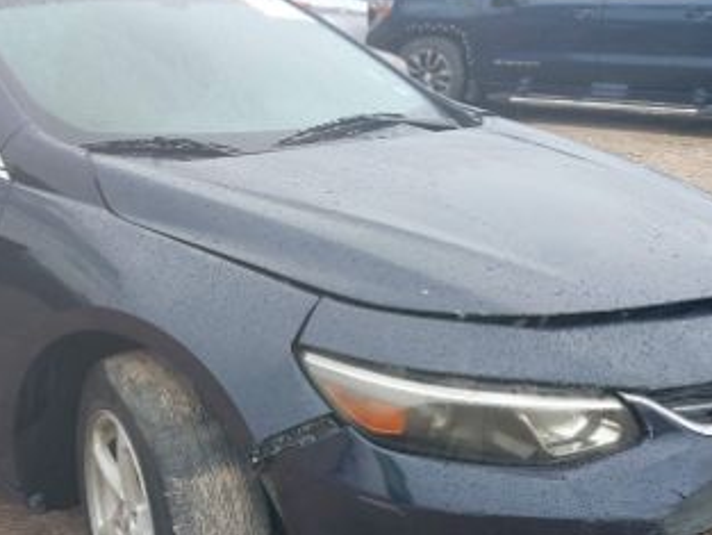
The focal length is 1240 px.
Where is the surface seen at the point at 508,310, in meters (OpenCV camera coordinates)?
(0.29, 0.08, 2.41)

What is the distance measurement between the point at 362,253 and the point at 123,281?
0.53 m

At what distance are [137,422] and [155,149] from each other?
749mm

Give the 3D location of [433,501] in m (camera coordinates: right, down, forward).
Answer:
(0.14, 0.43, 2.28)

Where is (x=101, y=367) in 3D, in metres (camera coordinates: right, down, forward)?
(-0.57, 0.22, 2.75)

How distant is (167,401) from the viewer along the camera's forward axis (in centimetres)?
259

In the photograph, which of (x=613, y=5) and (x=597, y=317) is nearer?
(x=597, y=317)

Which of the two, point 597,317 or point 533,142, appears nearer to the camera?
point 597,317

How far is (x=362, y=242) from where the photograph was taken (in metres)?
2.56

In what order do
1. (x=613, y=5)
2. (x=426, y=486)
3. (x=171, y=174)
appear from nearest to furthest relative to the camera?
(x=426, y=486) < (x=171, y=174) < (x=613, y=5)

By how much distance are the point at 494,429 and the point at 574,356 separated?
0.21 meters

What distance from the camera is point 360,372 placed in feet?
7.66

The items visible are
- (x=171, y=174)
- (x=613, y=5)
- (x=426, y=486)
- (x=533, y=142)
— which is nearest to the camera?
(x=426, y=486)

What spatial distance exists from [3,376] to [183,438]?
661 millimetres

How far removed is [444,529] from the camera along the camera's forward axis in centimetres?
228

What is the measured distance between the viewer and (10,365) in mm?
2925

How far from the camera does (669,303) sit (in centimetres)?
257

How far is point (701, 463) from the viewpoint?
2388 millimetres

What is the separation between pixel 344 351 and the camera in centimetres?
235

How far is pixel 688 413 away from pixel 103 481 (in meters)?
1.31

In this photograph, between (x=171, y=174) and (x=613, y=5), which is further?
(x=613, y=5)

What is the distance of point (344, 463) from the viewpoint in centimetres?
231
